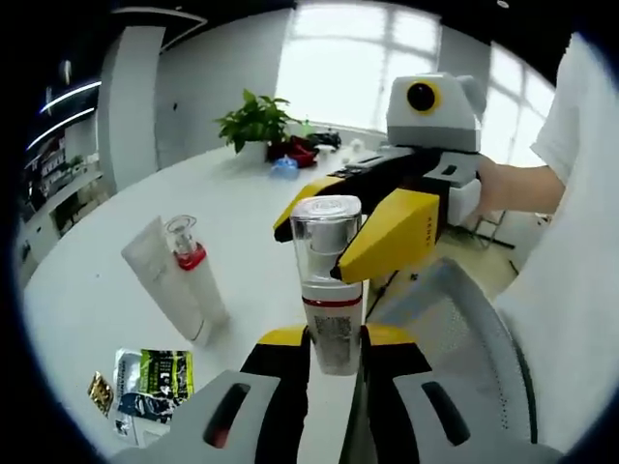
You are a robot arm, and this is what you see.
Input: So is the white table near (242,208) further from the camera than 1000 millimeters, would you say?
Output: No.
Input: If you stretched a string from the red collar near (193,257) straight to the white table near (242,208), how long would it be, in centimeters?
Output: 38.4 centimeters.
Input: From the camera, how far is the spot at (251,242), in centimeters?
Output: 42.9 centimeters.
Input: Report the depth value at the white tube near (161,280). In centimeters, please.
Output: 14.3 centimeters.
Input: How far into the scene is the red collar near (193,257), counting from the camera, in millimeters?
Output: 189 millimeters.
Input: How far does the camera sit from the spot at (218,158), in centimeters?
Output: 102.0 centimeters.
